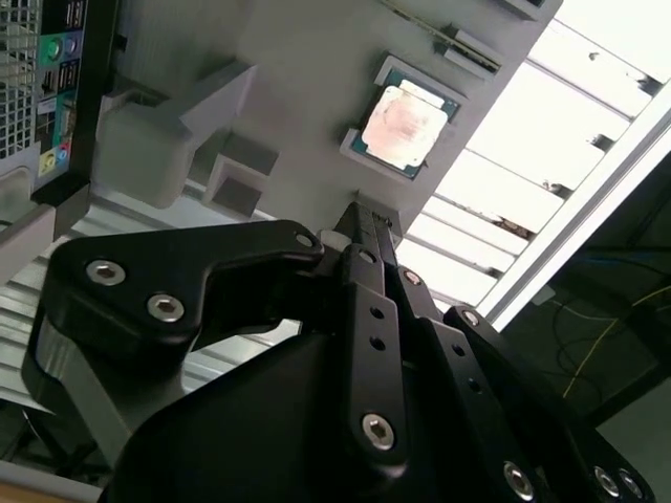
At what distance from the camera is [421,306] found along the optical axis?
11.7cm

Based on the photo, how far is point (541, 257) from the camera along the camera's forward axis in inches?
12.70

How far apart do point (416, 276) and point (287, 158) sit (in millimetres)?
174

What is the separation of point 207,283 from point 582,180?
29.0 cm

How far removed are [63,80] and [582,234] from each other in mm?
360

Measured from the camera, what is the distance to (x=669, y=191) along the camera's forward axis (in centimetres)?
108.8

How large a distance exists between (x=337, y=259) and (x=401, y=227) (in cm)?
17.7

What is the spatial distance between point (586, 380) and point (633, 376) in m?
0.168

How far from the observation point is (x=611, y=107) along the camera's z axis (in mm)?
263

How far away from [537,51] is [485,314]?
0.205 m

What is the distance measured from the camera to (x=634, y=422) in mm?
1554

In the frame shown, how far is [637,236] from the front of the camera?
1156 millimetres

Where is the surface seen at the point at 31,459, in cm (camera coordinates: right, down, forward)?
(-137.6, 96.3, 187.2)

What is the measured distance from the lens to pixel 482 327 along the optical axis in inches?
4.66

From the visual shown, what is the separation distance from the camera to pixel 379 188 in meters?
0.291

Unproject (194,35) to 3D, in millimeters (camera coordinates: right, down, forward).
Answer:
(-83, -127, 245)

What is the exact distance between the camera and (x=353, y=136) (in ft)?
0.858

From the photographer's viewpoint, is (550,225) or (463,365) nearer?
(463,365)

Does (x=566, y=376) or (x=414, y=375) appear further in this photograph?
(x=566, y=376)

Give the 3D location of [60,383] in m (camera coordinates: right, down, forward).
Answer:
(-0.052, 0.025, 0.078)

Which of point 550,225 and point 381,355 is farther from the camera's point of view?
point 550,225

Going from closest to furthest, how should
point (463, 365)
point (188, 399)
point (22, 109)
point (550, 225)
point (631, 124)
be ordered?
point (188, 399) < point (463, 365) < point (22, 109) < point (631, 124) < point (550, 225)

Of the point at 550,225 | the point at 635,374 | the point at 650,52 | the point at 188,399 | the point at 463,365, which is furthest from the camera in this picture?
the point at 635,374
